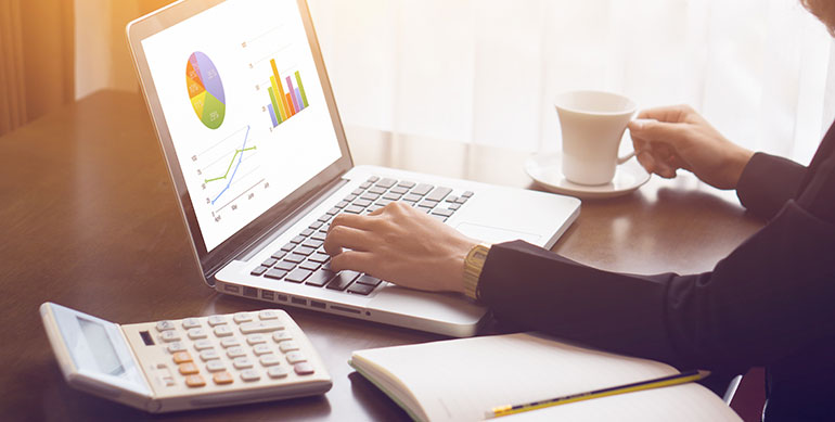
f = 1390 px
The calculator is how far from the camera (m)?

About 1.01 m

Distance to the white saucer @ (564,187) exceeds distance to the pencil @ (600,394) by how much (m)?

About 0.36 m

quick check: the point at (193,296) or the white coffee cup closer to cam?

The point at (193,296)

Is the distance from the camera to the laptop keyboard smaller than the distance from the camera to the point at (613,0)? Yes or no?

Yes

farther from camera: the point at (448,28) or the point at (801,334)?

The point at (448,28)

